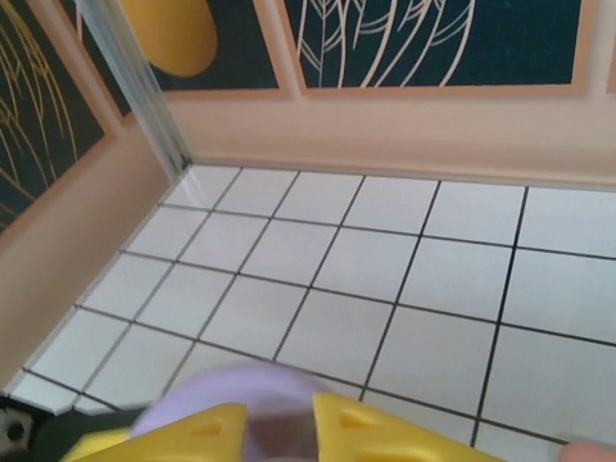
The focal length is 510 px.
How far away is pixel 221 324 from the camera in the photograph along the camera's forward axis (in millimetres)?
570

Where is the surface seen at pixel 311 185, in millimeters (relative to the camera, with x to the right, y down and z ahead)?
(3, -63, 714)

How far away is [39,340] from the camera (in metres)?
0.621

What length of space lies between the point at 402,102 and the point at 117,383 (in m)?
0.473

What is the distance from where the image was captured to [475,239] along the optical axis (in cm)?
57.4

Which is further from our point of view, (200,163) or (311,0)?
(200,163)

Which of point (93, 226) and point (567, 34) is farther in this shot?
point (93, 226)

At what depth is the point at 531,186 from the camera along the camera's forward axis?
61.2 centimetres

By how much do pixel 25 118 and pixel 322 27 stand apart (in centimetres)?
39.6

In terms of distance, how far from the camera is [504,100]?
58.6 centimetres

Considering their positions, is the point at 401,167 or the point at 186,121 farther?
the point at 186,121

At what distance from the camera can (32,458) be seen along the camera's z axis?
0.477ft

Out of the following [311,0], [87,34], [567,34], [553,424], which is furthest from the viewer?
[87,34]

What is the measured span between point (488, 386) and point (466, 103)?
12.83 inches

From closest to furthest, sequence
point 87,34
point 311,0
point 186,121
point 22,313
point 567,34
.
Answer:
point 567,34 → point 311,0 → point 22,313 → point 87,34 → point 186,121

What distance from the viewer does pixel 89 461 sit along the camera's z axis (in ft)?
0.215

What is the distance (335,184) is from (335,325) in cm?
23.4

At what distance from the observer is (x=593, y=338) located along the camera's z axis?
462 millimetres

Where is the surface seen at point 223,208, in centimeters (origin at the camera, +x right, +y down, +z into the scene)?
(-12.2, -3.2, 72.4)

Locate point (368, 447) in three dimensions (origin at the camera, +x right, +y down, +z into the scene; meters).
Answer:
(0.008, 0.030, 0.071)

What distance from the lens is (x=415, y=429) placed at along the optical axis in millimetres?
77

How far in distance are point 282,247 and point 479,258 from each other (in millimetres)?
229

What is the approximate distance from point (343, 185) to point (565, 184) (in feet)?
0.868
